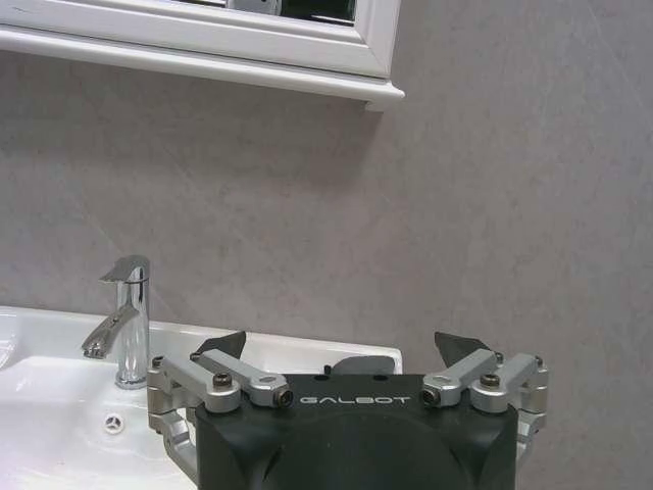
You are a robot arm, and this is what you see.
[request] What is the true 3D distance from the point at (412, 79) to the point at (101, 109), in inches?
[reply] 17.2 inches or so.
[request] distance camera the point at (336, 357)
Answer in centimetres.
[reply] Close to 61.6 centimetres.
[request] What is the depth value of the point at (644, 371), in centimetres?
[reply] I'd say 66.3 centimetres.
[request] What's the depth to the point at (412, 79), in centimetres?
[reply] 55.3 centimetres or so.
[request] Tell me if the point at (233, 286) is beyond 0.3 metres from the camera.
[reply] yes
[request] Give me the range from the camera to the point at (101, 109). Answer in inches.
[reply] It's roughly 21.7 inches from the lens.
